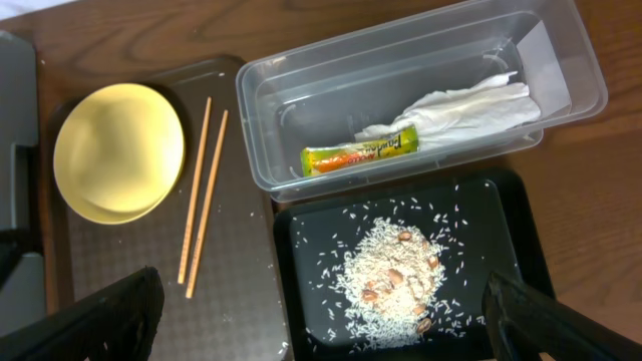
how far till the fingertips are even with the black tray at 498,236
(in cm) 23.2 centimetres
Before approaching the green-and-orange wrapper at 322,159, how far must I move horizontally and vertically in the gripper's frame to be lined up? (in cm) 0.3 centimetres to the right and 6.3 centimetres down
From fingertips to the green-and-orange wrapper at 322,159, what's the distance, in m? 0.282 metres
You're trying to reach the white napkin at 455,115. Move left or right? right
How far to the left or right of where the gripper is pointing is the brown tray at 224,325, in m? 0.114 metres to the left
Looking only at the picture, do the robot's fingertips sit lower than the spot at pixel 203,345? no
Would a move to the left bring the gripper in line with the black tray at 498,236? no
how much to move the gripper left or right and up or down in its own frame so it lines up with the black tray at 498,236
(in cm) 19.9 centimetres to the right and 13.7 centimetres down
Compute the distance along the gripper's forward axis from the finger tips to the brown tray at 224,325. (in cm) 20.8 centimetres
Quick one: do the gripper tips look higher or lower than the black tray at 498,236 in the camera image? lower
